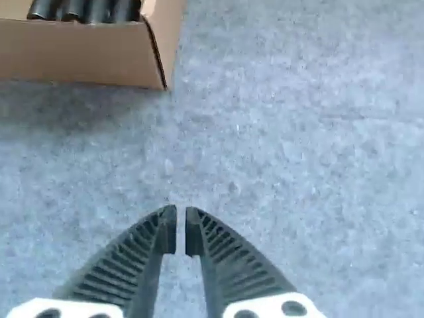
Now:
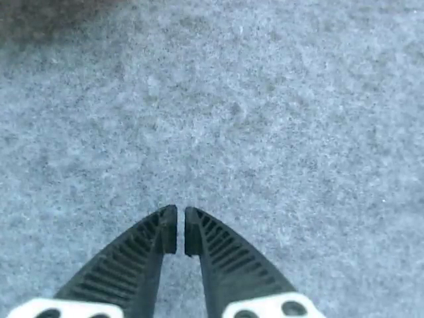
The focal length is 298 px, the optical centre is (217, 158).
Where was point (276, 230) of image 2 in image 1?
hidden
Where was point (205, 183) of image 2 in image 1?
hidden
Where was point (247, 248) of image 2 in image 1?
on the gripper
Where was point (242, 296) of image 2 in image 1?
on the gripper
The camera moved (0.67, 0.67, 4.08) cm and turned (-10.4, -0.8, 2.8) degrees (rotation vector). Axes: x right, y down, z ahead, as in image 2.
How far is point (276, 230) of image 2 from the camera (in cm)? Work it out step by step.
In image 1: hidden, so can't triangulate
Depth by eye ≈ 13.6 cm
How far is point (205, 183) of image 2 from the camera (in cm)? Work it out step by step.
In image 1: hidden, so can't triangulate
Depth by eye ≈ 14.1 cm
